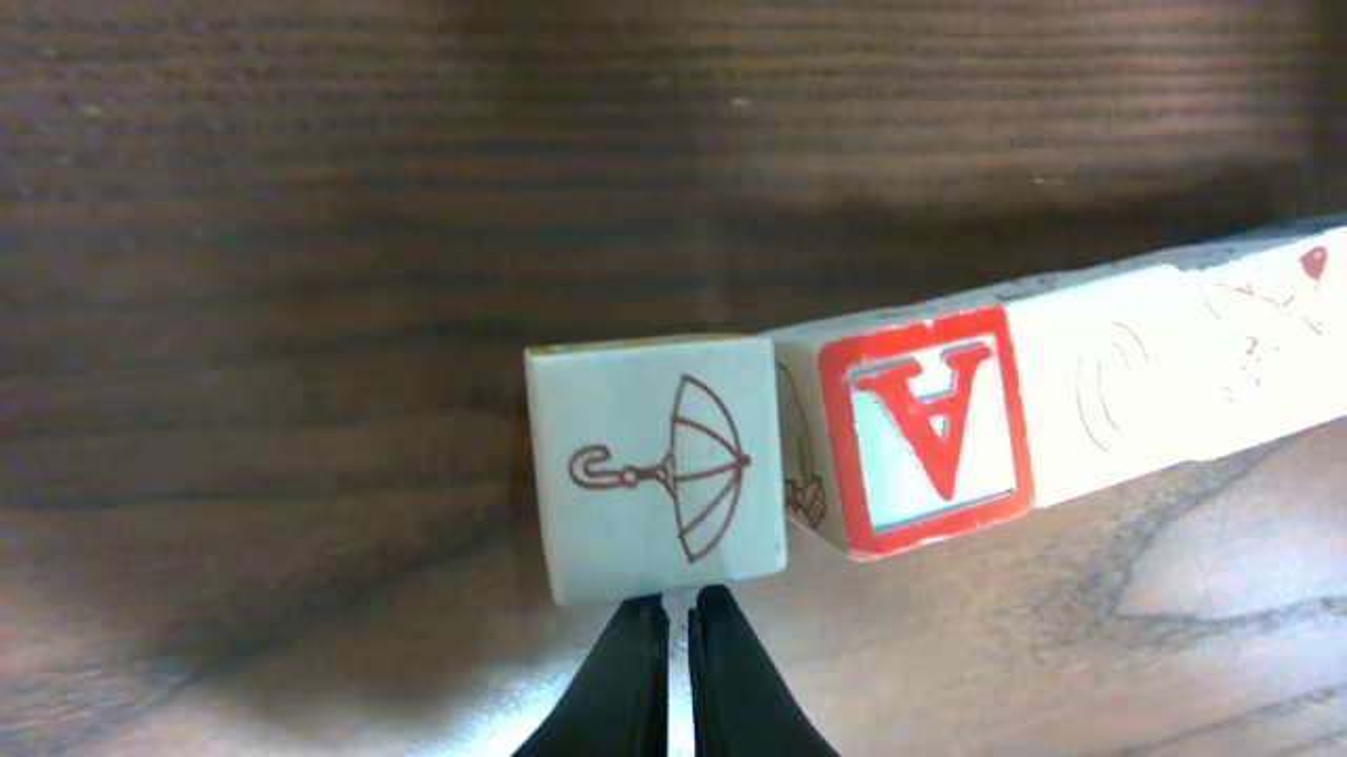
For my lab report, what is the width of the block at pixel (653, 408)? Answer: About 1.2 inches
what is distance of the block at pixel (653, 408) to the camera Answer: About 3.2 inches
